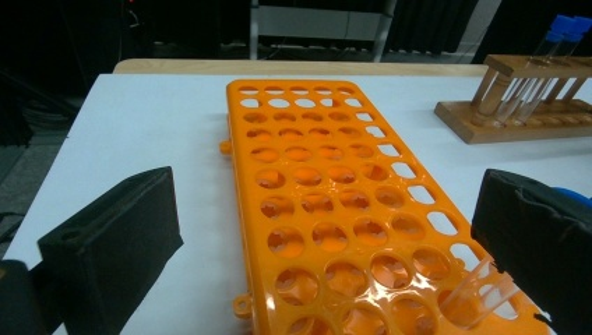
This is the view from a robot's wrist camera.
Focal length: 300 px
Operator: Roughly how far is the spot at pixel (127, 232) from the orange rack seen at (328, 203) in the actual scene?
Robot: 120 millimetres.
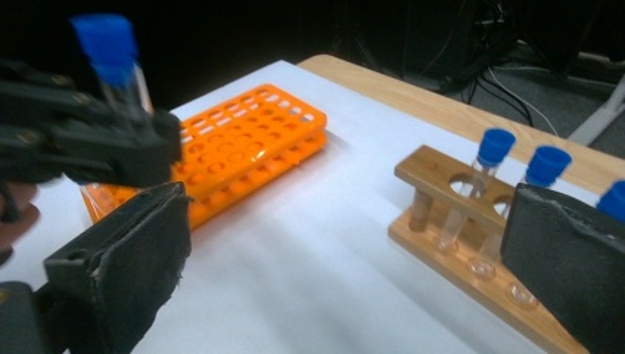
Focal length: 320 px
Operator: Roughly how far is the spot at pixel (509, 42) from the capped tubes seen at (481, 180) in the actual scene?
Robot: 1973 millimetres.
